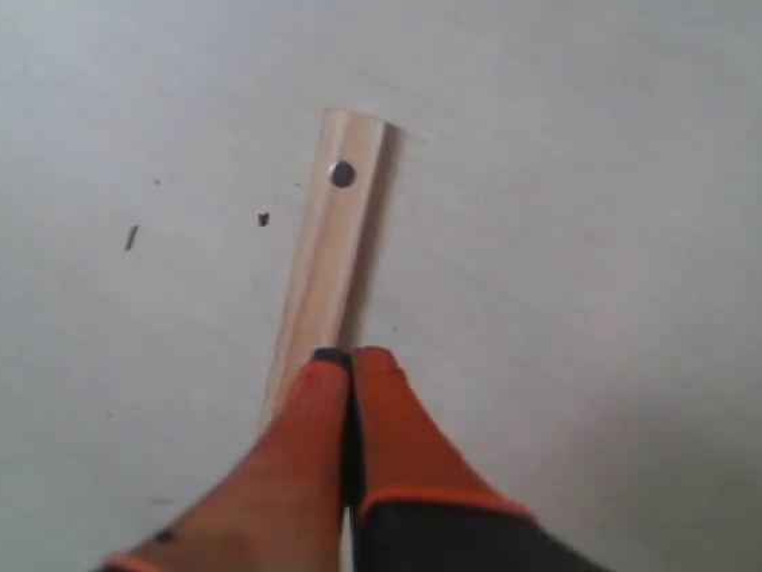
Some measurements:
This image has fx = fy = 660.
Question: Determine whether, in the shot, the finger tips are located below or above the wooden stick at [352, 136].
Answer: below

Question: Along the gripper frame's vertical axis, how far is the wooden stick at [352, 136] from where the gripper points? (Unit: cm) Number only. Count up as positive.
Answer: 3

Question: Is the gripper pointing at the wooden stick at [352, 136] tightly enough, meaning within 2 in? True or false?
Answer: true

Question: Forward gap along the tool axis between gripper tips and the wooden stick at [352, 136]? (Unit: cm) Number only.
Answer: 8

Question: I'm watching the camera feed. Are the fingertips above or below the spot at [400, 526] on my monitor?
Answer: above

